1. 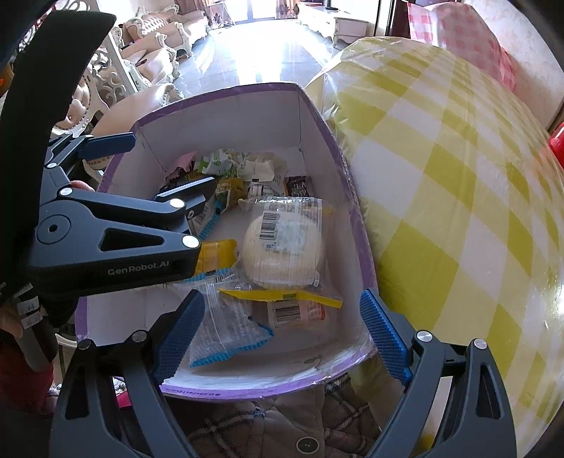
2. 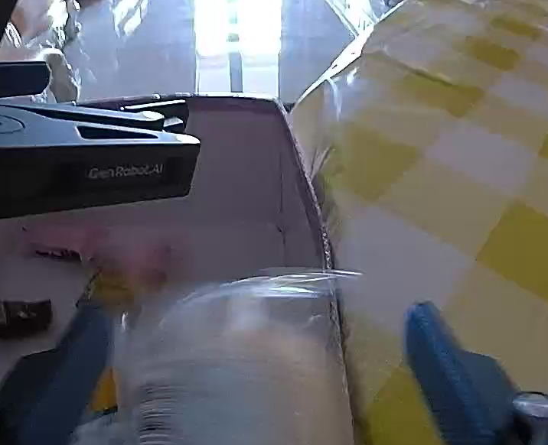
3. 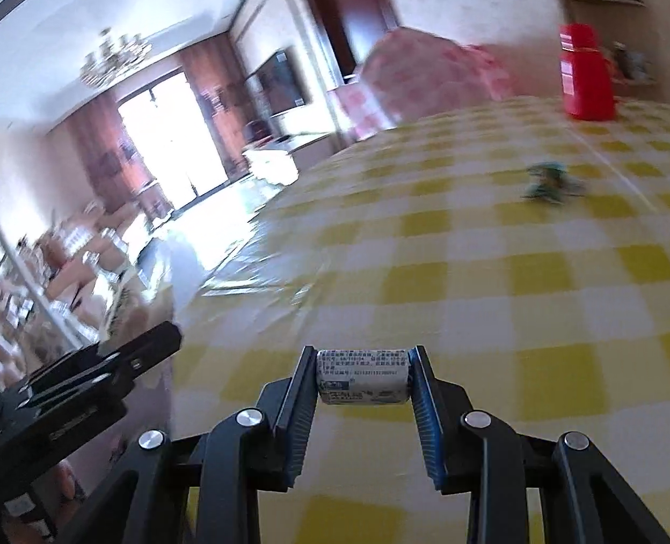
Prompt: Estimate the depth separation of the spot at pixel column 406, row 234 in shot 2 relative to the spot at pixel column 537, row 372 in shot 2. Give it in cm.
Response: Approximately 5.7 cm.

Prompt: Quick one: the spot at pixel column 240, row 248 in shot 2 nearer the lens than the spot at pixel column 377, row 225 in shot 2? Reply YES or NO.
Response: NO.

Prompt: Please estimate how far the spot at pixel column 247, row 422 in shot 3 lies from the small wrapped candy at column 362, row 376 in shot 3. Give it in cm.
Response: Approximately 4.4 cm.

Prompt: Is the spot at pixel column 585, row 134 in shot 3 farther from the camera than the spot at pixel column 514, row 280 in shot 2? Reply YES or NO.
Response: YES.

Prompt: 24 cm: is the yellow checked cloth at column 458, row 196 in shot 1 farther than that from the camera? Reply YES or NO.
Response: NO.

